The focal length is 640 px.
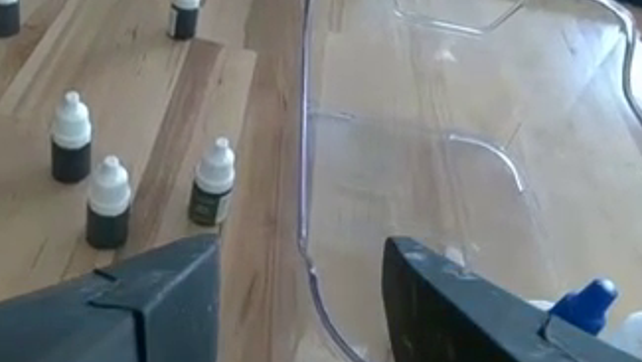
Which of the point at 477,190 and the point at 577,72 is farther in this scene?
the point at 577,72

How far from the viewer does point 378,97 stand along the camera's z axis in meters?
0.423

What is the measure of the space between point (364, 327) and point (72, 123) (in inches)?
6.36

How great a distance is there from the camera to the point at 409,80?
44.8cm

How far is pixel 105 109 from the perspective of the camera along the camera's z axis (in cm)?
34.8

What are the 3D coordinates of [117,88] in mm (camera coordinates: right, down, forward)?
(-119, -54, 364)

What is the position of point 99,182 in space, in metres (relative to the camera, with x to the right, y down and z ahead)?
(-0.093, 0.001, 0.261)

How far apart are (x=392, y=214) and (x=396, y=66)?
144 millimetres

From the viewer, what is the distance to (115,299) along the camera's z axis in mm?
68

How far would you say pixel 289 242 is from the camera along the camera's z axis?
0.319 meters

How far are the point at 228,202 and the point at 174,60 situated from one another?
0.427 ft

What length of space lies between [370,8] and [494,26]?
106 mm

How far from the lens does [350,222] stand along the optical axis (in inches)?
13.34

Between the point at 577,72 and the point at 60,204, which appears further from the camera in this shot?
the point at 577,72

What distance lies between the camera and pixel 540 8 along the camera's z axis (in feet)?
1.904

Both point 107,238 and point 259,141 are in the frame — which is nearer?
point 107,238

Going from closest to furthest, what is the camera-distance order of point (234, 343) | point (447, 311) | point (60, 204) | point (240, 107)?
point (447, 311)
point (234, 343)
point (60, 204)
point (240, 107)

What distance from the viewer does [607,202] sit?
0.408 metres

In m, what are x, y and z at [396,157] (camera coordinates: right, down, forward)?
(0.043, -0.014, 0.387)

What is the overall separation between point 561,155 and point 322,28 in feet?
0.599

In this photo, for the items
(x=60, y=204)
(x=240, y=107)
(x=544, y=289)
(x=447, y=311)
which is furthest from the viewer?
(x=240, y=107)

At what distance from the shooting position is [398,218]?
0.351 m
